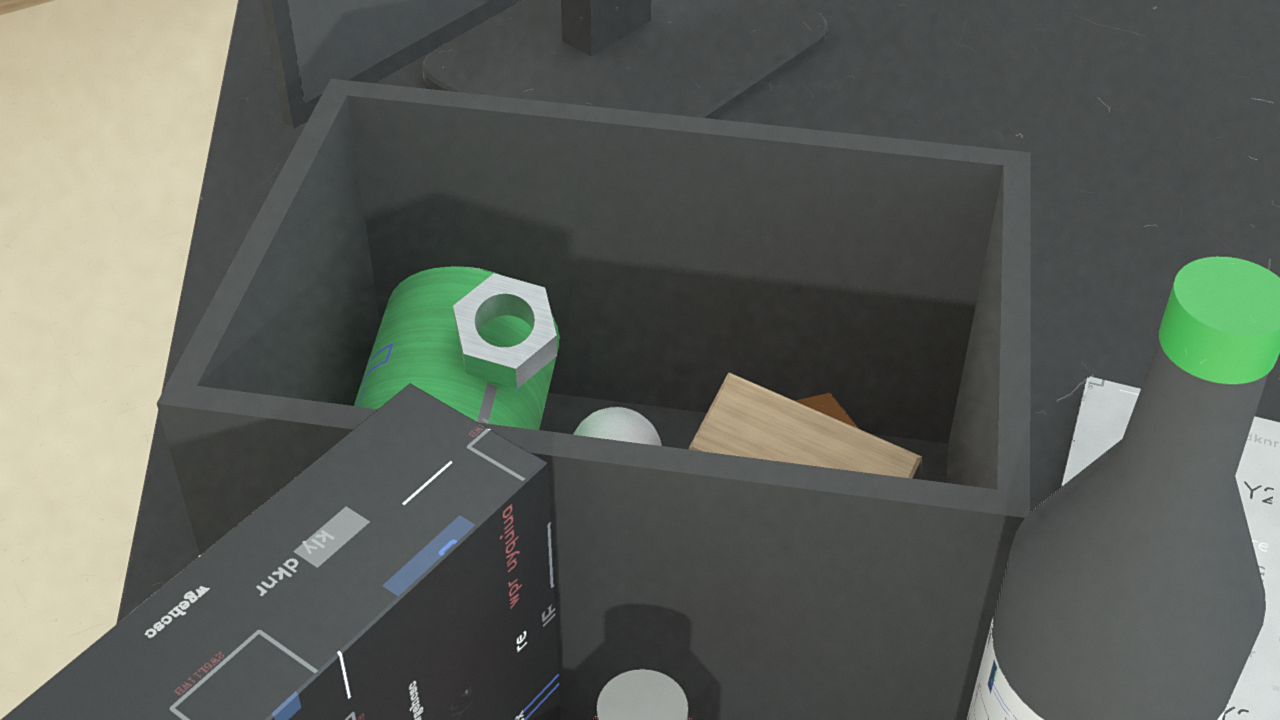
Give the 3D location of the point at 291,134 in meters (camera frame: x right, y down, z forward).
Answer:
(-0.206, -0.133, 0.966)

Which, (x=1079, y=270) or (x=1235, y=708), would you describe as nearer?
(x=1235, y=708)

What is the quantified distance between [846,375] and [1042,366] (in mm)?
124

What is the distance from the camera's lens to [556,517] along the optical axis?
0.576 meters

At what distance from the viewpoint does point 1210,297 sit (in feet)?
1.365

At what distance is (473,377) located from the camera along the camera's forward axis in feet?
2.236

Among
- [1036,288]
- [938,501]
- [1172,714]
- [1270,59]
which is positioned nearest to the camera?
[1172,714]

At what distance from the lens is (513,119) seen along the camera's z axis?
2.284ft

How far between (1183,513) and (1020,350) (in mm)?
148

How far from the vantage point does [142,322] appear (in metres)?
1.851

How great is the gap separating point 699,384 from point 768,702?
198 millimetres

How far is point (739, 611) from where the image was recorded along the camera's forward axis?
0.595 meters

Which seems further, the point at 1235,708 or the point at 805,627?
the point at 1235,708

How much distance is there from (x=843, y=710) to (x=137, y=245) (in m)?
1.508

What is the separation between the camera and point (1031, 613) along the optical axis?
0.486 metres

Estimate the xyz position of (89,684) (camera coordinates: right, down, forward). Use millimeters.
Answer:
(-152, 90, 452)

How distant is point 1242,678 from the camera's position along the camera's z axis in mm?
677

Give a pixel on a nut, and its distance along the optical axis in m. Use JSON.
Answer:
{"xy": [498, 304], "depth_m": 0.683}
